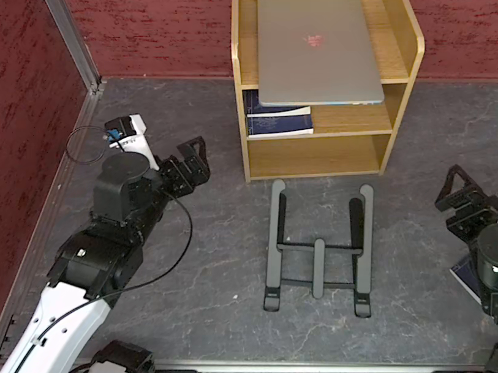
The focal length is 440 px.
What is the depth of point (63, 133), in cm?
113.9
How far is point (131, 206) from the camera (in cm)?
54.1
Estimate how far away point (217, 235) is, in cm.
94.1
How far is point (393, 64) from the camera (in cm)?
81.1
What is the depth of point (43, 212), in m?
1.025
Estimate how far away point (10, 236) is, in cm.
90.8
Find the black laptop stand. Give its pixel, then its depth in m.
(320, 266), 0.862 m
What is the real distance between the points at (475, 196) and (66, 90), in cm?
100.1
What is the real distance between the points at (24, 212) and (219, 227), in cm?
42.5
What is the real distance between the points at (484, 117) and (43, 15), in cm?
111.6
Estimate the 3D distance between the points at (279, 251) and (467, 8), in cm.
73.9
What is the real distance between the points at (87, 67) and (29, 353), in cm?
90.1
